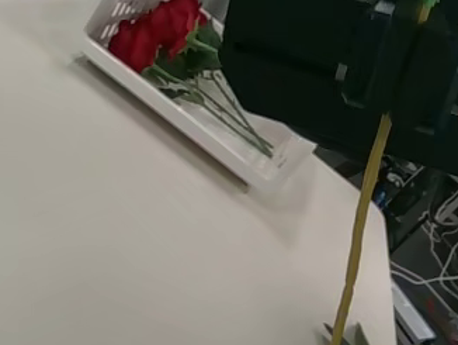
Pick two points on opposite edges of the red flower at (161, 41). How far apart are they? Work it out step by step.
True span ≈ 7.3 cm
Endpoints: (147, 12), (169, 58)
Apparent span = √((169 - 147)² + (58 - 12)²) = 51 px
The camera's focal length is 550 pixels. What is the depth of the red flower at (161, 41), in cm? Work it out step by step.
Depth = focal length · true span / apparent span = 550 · 7.3 / 51 = 78.7 cm
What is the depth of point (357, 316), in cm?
72.0
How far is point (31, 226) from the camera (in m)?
0.464
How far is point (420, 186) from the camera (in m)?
1.308
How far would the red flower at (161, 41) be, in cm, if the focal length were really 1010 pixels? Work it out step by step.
Depth = focal length · true span / apparent span = 1010 · 7.3 / 51 = 144.6 cm
